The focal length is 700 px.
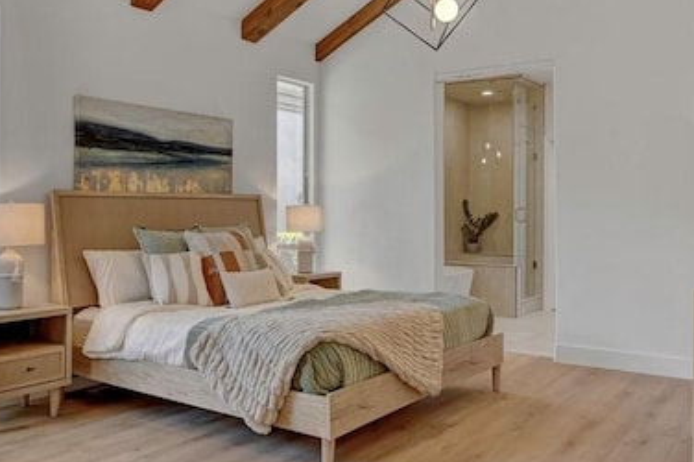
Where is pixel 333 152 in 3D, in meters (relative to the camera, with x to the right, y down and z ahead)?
(-0.14, -0.75, 6.65)

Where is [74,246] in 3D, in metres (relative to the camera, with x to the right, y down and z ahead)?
(-1.70, 0.10, 4.25)

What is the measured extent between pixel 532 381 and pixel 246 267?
208 cm

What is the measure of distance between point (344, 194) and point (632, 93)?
2.62 m

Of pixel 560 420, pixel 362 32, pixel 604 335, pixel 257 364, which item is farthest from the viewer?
pixel 362 32

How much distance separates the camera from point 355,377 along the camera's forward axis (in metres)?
3.23

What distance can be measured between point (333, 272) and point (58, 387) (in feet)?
9.08

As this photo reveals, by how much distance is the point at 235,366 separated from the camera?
3235 millimetres

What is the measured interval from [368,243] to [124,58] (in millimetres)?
2824

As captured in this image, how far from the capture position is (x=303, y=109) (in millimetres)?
6601

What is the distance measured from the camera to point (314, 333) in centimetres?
314

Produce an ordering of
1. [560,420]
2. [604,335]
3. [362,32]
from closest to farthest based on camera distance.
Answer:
1. [560,420]
2. [604,335]
3. [362,32]

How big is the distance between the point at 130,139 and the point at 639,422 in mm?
3604

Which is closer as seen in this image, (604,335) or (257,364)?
(257,364)

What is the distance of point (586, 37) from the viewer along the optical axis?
531cm

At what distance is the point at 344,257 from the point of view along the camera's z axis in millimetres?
6641

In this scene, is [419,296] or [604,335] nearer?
[419,296]

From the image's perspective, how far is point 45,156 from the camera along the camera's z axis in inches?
165

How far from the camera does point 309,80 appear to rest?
21.3ft

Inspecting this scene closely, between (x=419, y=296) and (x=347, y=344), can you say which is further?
(x=419, y=296)

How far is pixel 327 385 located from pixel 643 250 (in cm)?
305

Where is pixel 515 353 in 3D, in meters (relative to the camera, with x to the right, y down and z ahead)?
(1.35, 0.99, 5.79)

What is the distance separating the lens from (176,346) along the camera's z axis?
350 cm
